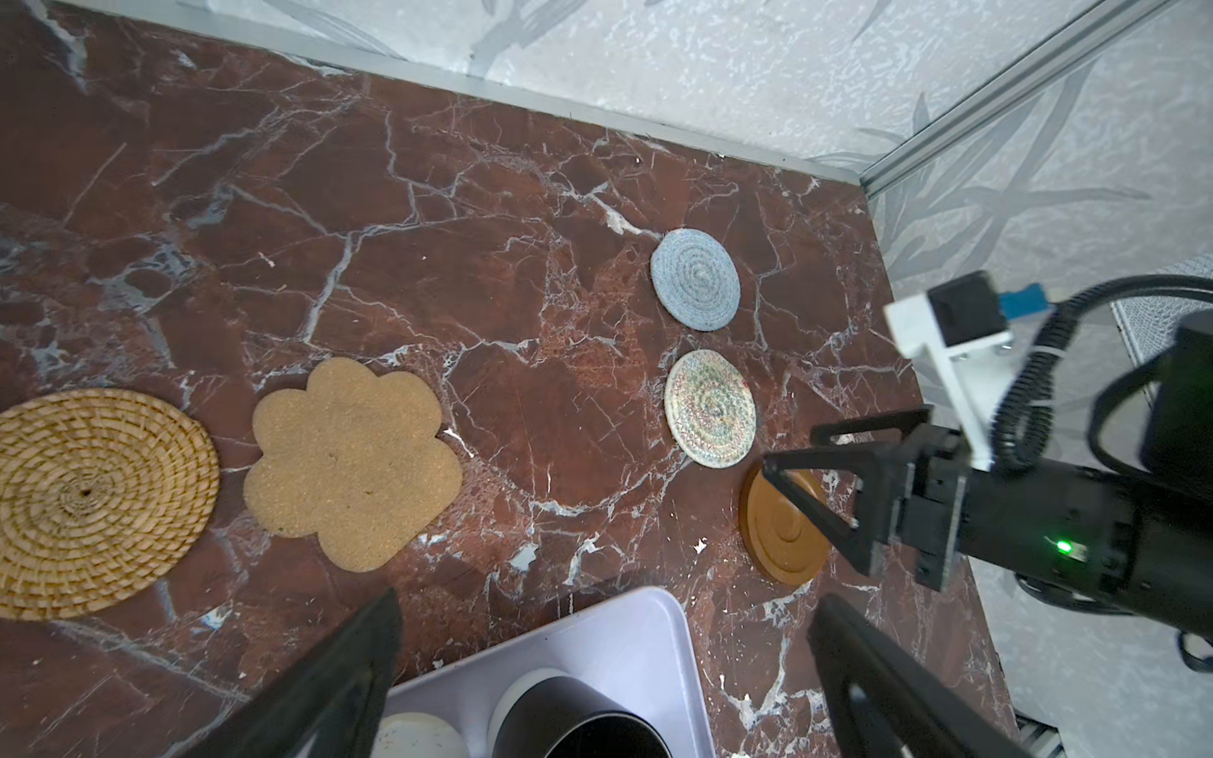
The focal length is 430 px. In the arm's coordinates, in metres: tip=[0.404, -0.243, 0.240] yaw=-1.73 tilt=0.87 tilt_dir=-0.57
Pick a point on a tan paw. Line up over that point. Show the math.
Tan paw: at (351, 463)
Where the gripper would land: (456, 557)
Offset right in the image ~ -0.071 m
Offset up in the image ~ 0.055 m
Image right, in the arm's axes = (cos(yaw), sin(yaw)) = (cos(-1.73), sin(-1.73)) = (-0.159, -0.987)
Image up, in the arm's axes = (-sin(yaw), cos(yaw)) = (0.987, -0.159)
Move = offset right * image right + offset up * image up = -0.071 * (-0.159, -0.987) + 0.055 * (0.987, -0.159) = (0.066, 0.061) m
New position = tip + move = (0.404, -0.243) + (0.066, 0.061) = (0.470, -0.182) m
Distance to move = sqrt(0.066**2 + 0.061**2) = 0.090 m
Lined up already (within 0.02 m)? 0.090 >= 0.02, so no
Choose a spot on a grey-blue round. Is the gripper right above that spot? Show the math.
Grey-blue round: at (695, 278)
Where the gripper would land: (456, 557)
Offset right in the image ~ 0.209 m
Offset up in the image ~ 0.241 m
Image right, in the arm's axes = (cos(yaw), sin(yaw)) = (cos(-1.73), sin(-1.73)) = (-0.159, -0.987)
Image up, in the arm's axes = (-sin(yaw), cos(yaw)) = (0.987, -0.159)
Move = offset right * image right + offset up * image up = 0.209 * (-0.159, -0.987) + 0.241 * (0.987, -0.159) = (0.205, -0.245) m
New position = tip + move = (0.404, -0.243) + (0.205, -0.245) = (0.609, -0.488) m
Distance to move = sqrt(0.205**2 + (-0.245)**2) = 0.319 m
Lined up (within 0.02 m)? 0.319 >= 0.02, so no
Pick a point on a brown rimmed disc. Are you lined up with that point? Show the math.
Brown rimmed disc: at (784, 525)
Where the gripper would land: (456, 557)
Offset right in the image ~ 0.299 m
Offset up in the image ~ 0.016 m
Image right, in the arm's axes = (cos(yaw), sin(yaw)) = (cos(-1.73), sin(-1.73)) = (-0.159, -0.987)
Image up, in the arm's axes = (-sin(yaw), cos(yaw)) = (0.987, -0.159)
Move = offset right * image right + offset up * image up = 0.299 * (-0.159, -0.987) + 0.016 * (0.987, -0.159) = (-0.032, -0.298) m
New position = tip + move = (0.404, -0.243) + (-0.032, -0.298) = (0.372, -0.541) m
Distance to move = sqrt((-0.032)**2 + (-0.298)**2) = 0.300 m
Lined up (within 0.02 m)? 0.300 >= 0.02, so no
